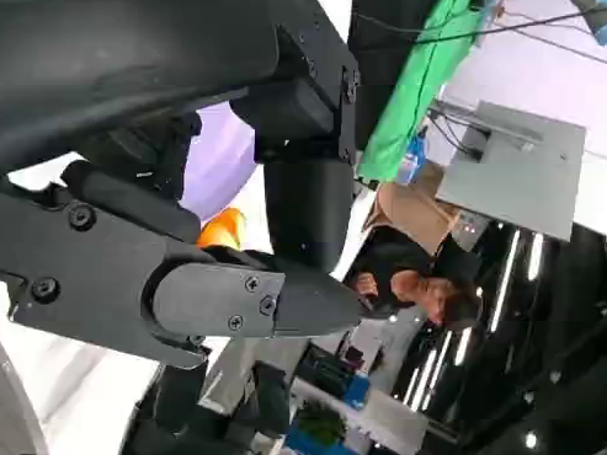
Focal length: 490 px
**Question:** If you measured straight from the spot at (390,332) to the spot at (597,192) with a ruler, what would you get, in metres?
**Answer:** 3.85 m

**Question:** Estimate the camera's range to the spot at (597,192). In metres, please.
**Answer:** 2.05 m

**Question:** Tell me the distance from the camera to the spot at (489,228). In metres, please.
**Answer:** 5.51 m

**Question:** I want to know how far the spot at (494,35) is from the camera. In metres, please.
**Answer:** 1.84 m

